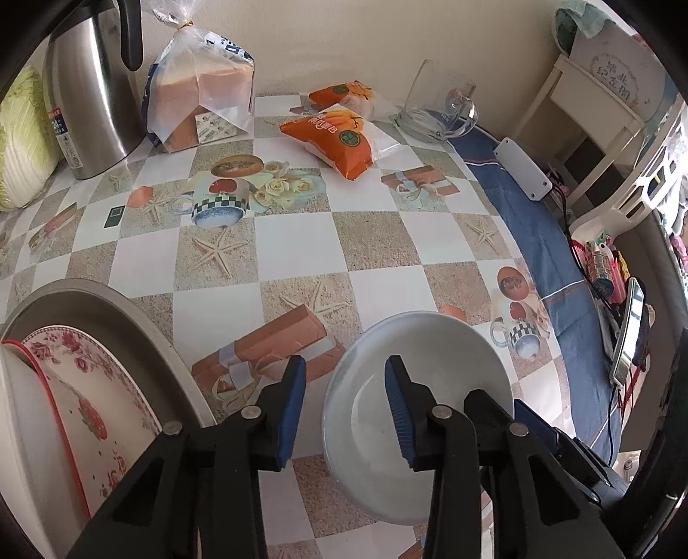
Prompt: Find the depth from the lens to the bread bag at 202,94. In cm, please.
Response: 16.3 cm.

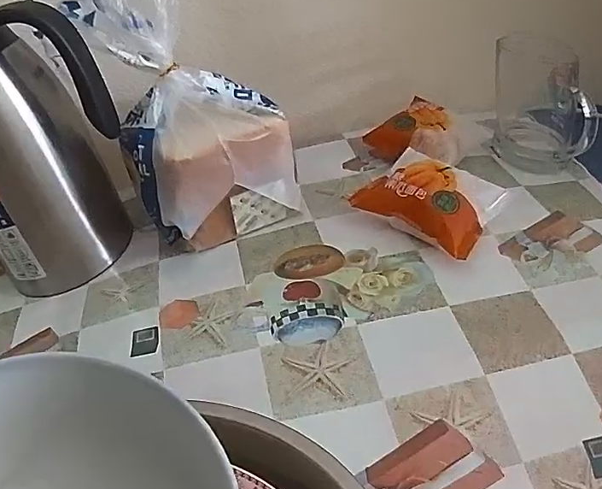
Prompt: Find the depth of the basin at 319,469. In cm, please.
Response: 20.4 cm.

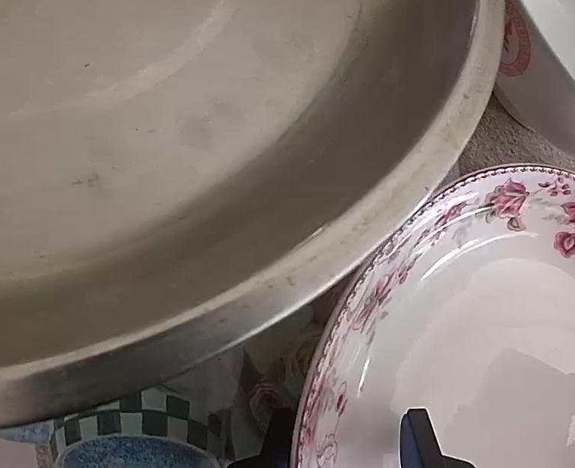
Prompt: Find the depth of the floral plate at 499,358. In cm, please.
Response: 13.3 cm.

